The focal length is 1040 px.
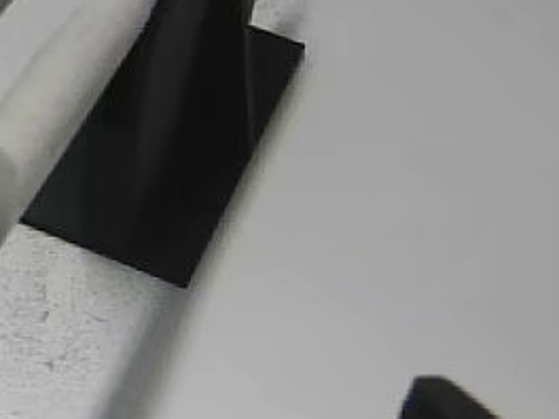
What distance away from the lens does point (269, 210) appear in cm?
44.3

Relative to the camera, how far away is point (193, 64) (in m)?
0.396

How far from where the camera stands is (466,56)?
52.8cm

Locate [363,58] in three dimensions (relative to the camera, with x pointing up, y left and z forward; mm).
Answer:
(73, -39, 514)

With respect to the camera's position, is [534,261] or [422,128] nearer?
[534,261]

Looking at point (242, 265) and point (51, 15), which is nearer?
point (242, 265)

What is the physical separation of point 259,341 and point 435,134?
0.146 metres

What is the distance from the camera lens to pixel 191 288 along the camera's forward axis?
410 mm

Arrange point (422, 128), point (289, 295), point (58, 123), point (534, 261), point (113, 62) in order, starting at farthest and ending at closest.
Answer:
point (422, 128), point (534, 261), point (289, 295), point (113, 62), point (58, 123)

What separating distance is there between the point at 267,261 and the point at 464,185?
10.2 centimetres

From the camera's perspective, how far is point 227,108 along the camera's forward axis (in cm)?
44.1

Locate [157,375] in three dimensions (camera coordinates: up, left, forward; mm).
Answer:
(-62, 45, 382)

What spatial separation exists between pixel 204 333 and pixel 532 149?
0.187m

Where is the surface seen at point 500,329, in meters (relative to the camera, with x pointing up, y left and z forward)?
(-0.048, -0.087, 0.427)

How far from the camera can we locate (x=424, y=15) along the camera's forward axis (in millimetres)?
541

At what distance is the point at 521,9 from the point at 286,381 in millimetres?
262

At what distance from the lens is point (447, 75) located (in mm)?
517

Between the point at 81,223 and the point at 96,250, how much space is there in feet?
0.055

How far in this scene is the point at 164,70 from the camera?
13.82 inches

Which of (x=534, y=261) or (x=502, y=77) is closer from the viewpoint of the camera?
(x=534, y=261)

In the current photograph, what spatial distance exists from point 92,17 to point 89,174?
10.0cm

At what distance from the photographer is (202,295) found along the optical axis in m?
0.409

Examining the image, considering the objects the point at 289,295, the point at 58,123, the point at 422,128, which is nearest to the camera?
the point at 58,123
